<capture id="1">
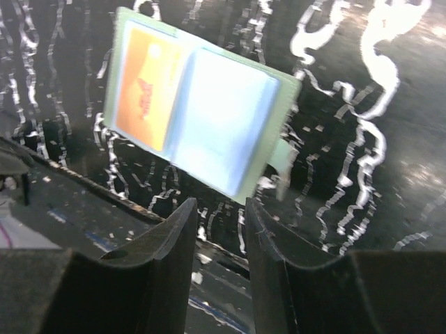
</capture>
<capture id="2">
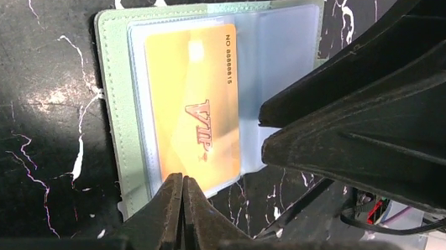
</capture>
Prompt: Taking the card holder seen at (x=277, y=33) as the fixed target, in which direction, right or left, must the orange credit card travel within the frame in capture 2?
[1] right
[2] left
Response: [1]

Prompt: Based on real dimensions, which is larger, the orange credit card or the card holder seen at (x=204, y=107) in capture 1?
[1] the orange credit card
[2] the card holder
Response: [2]

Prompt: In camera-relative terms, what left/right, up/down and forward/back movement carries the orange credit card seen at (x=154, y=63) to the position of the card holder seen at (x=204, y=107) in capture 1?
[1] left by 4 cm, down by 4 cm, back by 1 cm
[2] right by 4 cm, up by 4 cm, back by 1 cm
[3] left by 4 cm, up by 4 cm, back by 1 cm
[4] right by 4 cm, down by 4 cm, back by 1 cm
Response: [4]

